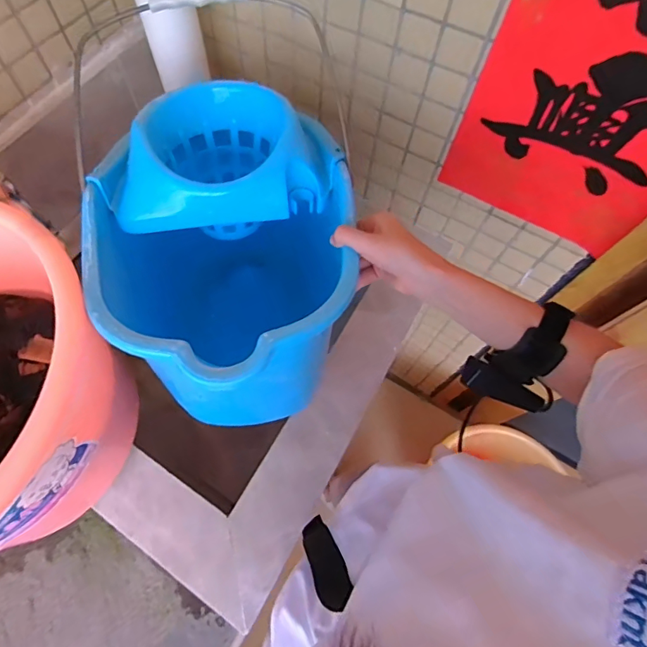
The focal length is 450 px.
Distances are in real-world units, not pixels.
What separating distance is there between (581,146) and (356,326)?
378 mm

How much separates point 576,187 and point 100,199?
1.855 feet

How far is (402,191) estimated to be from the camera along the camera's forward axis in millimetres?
736

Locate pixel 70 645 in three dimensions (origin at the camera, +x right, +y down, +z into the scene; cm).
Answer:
(-33.5, 41.2, 64.2)

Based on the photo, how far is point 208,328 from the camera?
687 millimetres

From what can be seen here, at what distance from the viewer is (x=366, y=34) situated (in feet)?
1.709

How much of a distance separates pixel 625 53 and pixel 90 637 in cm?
92.4

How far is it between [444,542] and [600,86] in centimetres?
45.4

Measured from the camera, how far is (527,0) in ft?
1.337

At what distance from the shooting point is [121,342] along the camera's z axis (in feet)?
1.229

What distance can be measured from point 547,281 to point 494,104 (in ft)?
1.110

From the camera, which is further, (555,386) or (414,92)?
(414,92)

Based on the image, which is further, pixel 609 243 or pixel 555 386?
pixel 609 243

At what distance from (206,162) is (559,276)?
566mm

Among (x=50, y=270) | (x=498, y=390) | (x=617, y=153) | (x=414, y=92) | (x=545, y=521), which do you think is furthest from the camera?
(x=414, y=92)

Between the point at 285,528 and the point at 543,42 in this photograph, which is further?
the point at 285,528

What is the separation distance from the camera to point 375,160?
0.705 metres

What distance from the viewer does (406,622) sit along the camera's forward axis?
0.298 m

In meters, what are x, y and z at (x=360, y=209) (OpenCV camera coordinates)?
(0.069, -0.228, 0.842)

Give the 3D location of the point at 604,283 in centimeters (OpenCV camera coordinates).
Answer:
(41.5, -6.9, 68.6)

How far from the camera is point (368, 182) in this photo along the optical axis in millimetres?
760

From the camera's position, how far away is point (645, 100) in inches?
17.24

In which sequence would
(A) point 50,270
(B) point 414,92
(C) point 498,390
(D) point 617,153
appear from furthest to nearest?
(B) point 414,92 → (D) point 617,153 → (C) point 498,390 → (A) point 50,270
